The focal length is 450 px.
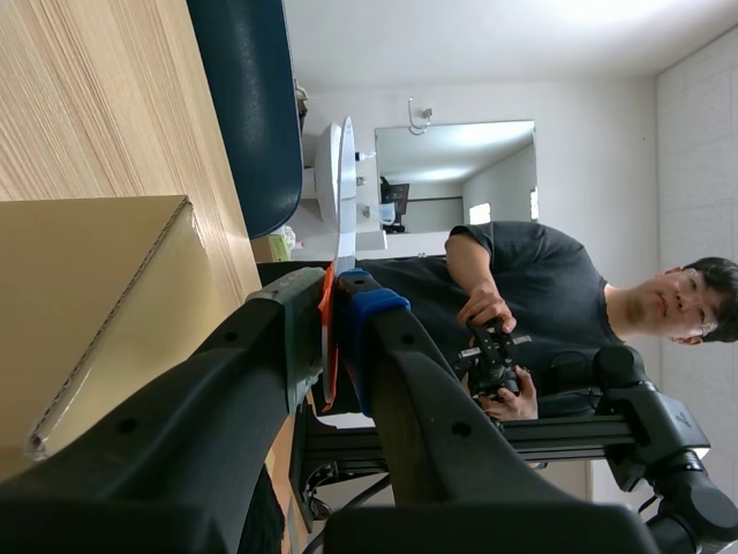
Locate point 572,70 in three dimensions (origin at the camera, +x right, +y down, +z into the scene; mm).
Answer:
(1144, -1182, 2596)

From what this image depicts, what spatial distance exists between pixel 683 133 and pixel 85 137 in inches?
117.86

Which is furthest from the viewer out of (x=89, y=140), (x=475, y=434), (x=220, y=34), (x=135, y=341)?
(x=220, y=34)

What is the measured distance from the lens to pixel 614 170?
2.732 metres

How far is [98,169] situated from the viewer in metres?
0.276

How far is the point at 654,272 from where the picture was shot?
2762mm

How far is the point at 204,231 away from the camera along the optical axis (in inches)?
17.42

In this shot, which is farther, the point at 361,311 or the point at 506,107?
the point at 506,107

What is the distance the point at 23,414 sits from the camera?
9.0 cm

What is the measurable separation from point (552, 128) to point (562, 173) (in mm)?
279

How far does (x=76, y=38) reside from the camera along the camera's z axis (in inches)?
10.27

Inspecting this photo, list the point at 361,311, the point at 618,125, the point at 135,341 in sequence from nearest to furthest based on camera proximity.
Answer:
1. the point at 361,311
2. the point at 135,341
3. the point at 618,125

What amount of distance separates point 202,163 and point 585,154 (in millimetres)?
2787

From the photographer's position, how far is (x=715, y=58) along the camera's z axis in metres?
2.230

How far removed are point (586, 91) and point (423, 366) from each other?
3.123 metres

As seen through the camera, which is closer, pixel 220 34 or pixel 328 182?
pixel 220 34

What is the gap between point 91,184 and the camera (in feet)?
0.883

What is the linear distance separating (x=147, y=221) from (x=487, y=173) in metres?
3.408

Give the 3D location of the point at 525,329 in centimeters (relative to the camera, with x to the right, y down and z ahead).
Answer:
(35.9, 13.2, 108.1)

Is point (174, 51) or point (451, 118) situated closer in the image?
point (174, 51)

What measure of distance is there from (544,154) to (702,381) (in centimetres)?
156.4

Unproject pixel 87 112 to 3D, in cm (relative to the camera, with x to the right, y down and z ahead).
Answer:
(-17.3, -9.7, 26.7)

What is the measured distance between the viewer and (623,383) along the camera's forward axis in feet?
3.122
